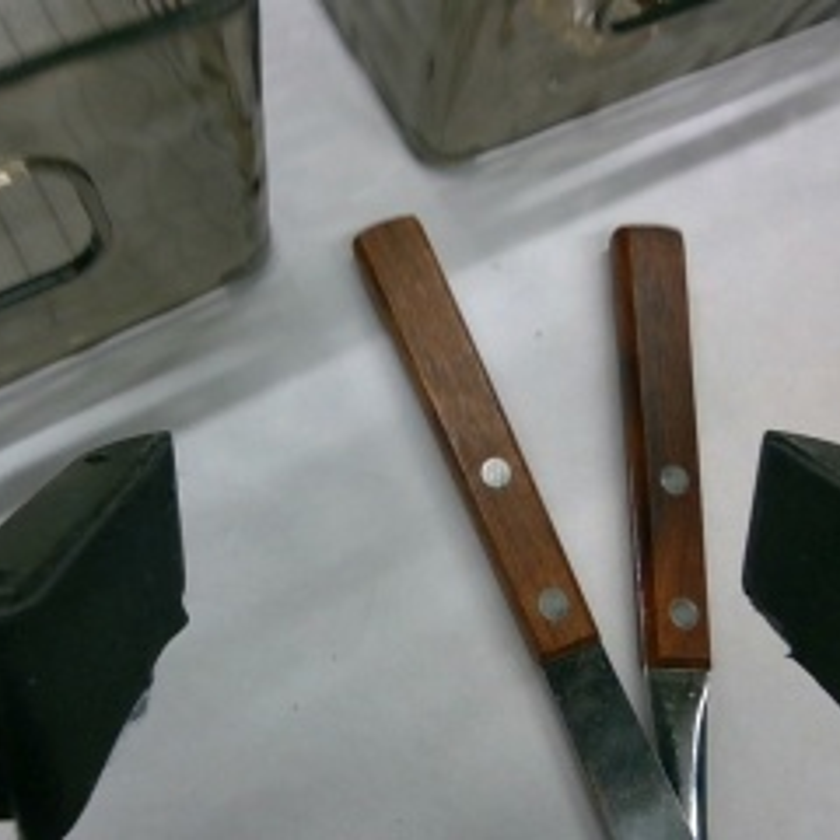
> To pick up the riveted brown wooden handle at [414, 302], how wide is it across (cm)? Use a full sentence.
The true width of the riveted brown wooden handle at [414, 302] is 1.3 centimeters.
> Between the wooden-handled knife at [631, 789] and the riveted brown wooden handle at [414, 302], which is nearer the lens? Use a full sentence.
Looking at the riveted brown wooden handle at [414, 302] and the wooden-handled knife at [631, 789], what sits nearer the lens is the wooden-handled knife.
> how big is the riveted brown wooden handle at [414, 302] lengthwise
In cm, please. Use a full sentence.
Taking its longest dimension, the riveted brown wooden handle at [414, 302] measures about 9.5 centimeters.
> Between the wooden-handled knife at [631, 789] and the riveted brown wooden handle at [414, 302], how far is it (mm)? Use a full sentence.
Between the riveted brown wooden handle at [414, 302] and the wooden-handled knife at [631, 789], the distance is 103 millimeters.
